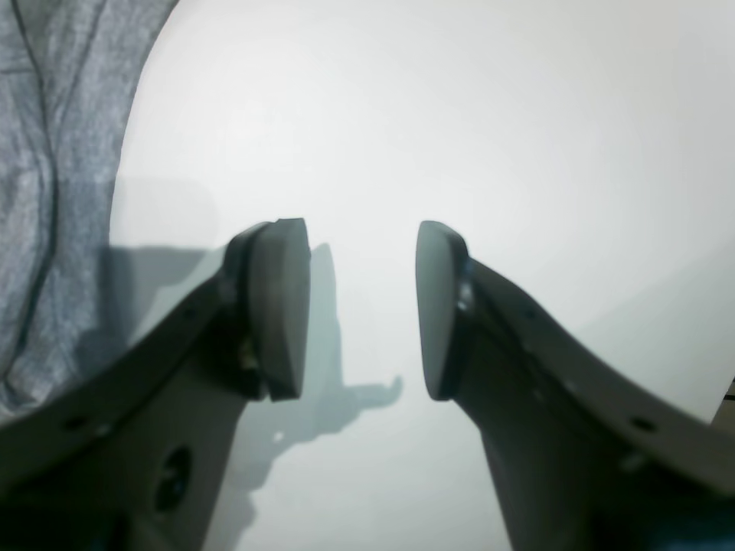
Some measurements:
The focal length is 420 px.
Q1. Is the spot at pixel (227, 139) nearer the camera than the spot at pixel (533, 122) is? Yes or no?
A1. Yes.

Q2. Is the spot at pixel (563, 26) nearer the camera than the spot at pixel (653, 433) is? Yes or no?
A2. No.

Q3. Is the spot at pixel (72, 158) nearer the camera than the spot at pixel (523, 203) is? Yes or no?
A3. Yes.

